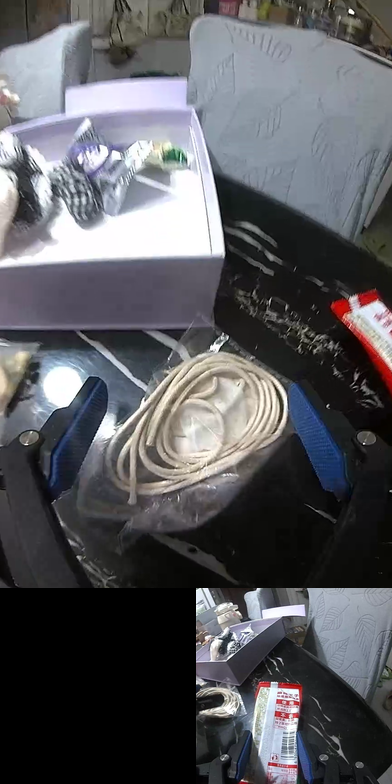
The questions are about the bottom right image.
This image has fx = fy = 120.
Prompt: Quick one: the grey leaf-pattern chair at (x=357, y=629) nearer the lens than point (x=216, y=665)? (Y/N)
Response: N.

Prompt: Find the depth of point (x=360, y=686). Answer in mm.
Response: 387 mm.

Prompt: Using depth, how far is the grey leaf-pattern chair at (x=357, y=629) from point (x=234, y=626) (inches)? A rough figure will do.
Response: 17 in.

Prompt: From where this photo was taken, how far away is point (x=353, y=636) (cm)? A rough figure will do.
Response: 37 cm.

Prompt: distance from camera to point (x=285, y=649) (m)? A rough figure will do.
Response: 0.29 m.

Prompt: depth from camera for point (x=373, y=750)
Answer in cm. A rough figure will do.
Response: 11 cm.

